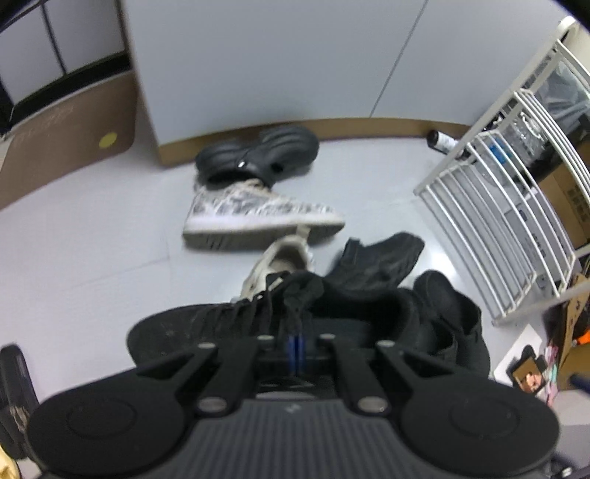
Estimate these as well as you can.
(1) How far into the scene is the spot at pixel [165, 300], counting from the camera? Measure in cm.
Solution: It's roughly 45.8cm from the lens.
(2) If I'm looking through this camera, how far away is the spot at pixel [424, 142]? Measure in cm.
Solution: 73.4cm from the camera.
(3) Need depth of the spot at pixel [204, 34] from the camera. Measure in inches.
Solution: 11.0in from the camera.
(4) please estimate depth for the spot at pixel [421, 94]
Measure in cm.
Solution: 52.1cm, roughly.
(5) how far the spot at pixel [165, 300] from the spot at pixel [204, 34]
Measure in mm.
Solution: It's about 455mm.
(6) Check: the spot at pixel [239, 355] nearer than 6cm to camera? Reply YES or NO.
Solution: NO
